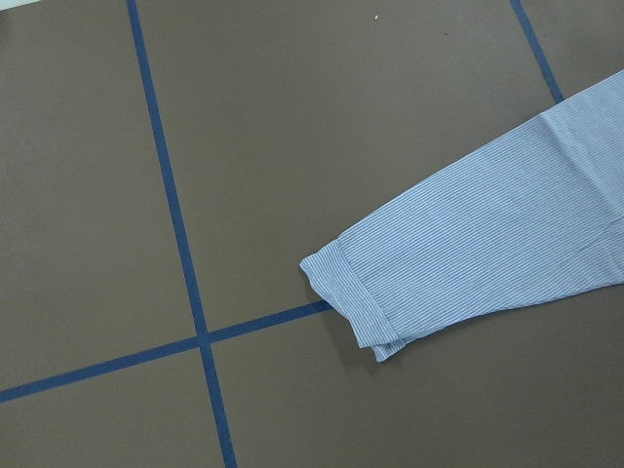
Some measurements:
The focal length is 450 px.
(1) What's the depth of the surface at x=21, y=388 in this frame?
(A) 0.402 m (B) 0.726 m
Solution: (A) 0.402 m
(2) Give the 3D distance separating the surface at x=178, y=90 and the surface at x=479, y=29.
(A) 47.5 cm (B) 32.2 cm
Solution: (B) 32.2 cm
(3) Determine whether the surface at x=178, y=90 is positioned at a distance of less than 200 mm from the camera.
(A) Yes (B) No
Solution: (B) No
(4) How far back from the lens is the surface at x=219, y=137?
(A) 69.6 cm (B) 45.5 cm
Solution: (B) 45.5 cm
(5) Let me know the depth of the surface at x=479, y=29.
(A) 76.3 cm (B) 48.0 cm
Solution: (B) 48.0 cm
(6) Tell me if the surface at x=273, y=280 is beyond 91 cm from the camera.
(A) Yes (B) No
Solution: (B) No
